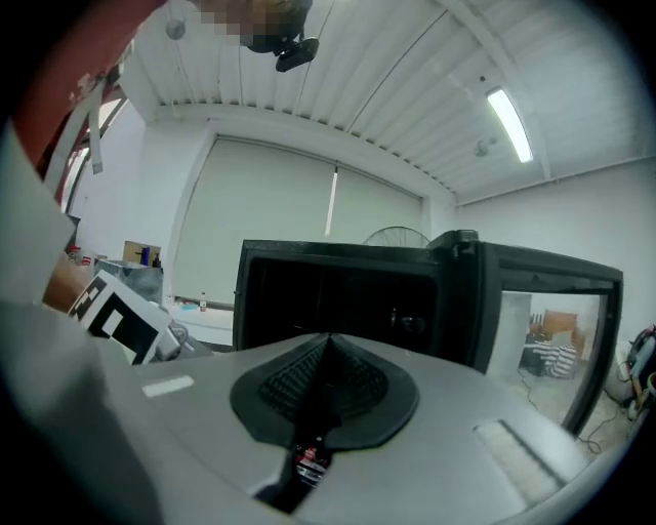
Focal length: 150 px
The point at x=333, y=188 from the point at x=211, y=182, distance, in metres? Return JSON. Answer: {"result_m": 1.556}
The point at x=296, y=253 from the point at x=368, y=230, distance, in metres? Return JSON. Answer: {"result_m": 2.061}
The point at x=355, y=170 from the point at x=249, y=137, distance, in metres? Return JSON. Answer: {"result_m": 1.553}
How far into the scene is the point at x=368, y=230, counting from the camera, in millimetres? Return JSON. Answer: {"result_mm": 2177}
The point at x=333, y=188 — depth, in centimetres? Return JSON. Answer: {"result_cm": 200.4}
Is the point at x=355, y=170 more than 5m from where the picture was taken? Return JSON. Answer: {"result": false}
